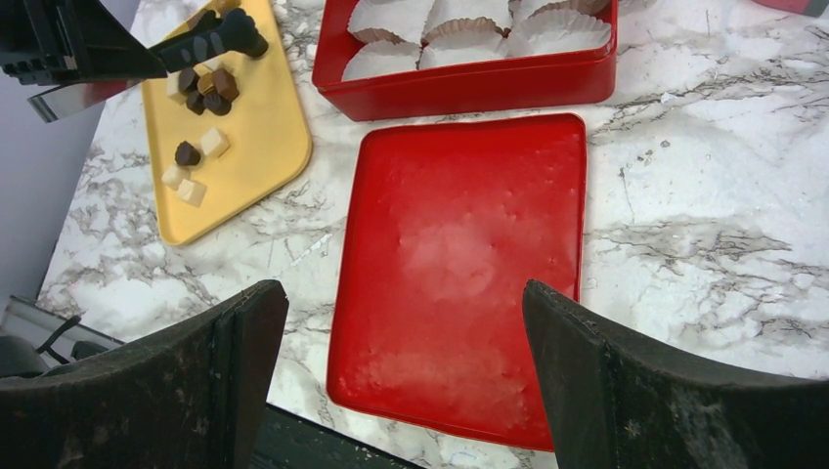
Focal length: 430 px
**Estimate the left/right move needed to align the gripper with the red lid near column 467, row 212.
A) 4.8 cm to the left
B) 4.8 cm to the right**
B)

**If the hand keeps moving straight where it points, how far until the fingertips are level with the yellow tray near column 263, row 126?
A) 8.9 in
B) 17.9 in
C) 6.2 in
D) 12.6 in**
D)

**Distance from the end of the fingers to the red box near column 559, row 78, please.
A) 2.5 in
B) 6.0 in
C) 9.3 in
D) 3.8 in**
C)

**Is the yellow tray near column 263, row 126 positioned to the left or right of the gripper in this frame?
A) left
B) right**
A)

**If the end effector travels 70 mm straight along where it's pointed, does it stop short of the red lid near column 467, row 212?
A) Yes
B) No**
A)

